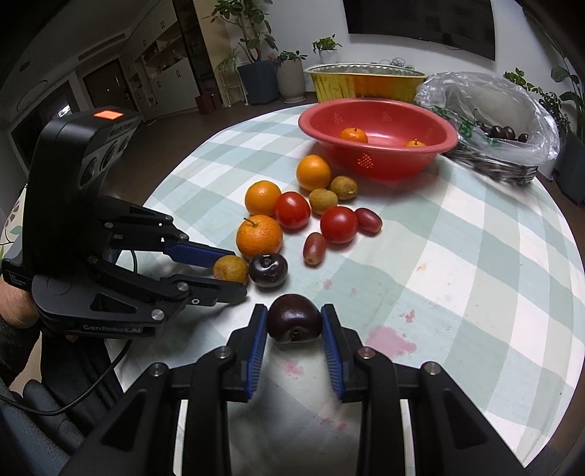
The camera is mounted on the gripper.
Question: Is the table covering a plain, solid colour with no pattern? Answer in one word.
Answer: No

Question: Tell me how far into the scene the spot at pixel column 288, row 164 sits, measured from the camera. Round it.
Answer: 0.28m

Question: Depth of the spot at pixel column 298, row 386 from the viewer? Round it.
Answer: 0.12m

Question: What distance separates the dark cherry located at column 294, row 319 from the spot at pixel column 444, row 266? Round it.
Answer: 0.13m

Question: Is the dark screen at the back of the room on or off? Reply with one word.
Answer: Off

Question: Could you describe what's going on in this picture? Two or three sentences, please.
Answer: Black gripper fingers are closing around a dark, round, shiny fruit on a table with a pale green and white checked covering. Behind it are more small round and oval fruits in orange, red, brown and green, along with a red bowl, a yellow container and a clear plastic bag. Another black robotic gripper reaches in from the left, and potted plants and a dark screen can be seen in the background.

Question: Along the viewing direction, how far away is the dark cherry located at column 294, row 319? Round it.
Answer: 0.11m

